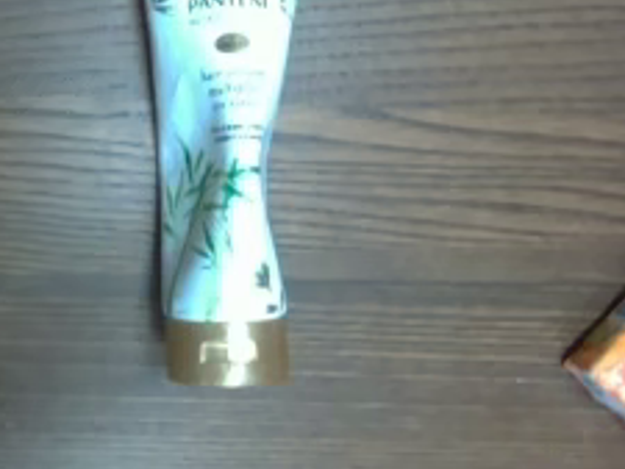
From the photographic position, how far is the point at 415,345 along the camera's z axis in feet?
1.36

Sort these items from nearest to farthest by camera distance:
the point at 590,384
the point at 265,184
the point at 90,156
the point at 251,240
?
the point at 251,240
the point at 90,156
the point at 265,184
the point at 590,384

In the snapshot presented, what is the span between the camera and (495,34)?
413mm

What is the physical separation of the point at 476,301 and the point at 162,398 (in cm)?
14.4

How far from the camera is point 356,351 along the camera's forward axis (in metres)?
0.41

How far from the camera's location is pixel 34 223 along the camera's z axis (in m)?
0.36

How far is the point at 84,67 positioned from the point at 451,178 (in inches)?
6.44

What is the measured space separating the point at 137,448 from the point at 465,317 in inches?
6.06

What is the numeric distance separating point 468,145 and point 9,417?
228mm

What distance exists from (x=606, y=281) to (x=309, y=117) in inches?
6.04

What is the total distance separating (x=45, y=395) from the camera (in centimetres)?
36.7

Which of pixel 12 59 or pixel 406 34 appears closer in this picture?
pixel 12 59

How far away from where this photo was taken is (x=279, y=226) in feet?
1.28

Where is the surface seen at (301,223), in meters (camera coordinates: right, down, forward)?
(-0.006, -0.005, 0.394)

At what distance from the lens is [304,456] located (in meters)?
0.40

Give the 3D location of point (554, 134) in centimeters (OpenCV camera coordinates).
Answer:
(10.0, -4.3, 42.4)

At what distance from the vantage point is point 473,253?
418 mm

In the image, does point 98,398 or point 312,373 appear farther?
point 312,373

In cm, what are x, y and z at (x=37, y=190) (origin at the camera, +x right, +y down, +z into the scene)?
(-11.3, -1.9, 35.9)

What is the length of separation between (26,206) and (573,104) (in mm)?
239

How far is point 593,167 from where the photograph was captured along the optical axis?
43.1 centimetres

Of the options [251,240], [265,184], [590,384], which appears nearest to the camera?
[251,240]
